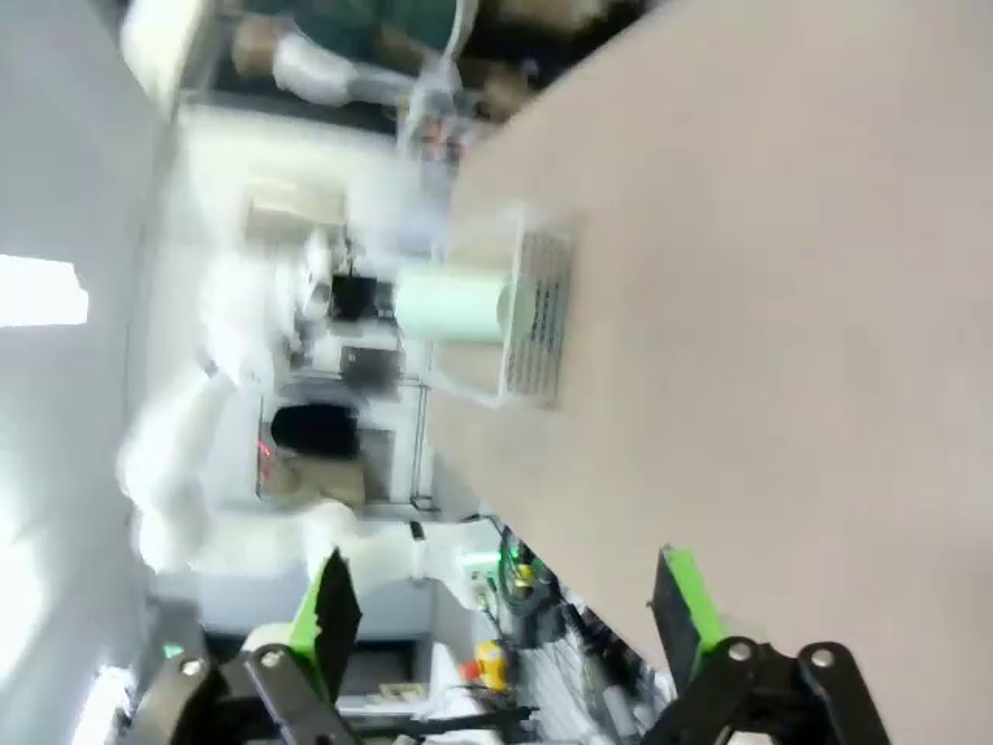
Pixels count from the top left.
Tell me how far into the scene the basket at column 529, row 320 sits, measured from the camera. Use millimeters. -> Roughly 590 mm
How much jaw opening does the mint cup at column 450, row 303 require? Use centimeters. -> Roughly 7.8 cm
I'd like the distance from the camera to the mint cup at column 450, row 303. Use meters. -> Roughly 0.614 m
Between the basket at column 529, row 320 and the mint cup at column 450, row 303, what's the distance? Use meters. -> Roughly 0.091 m
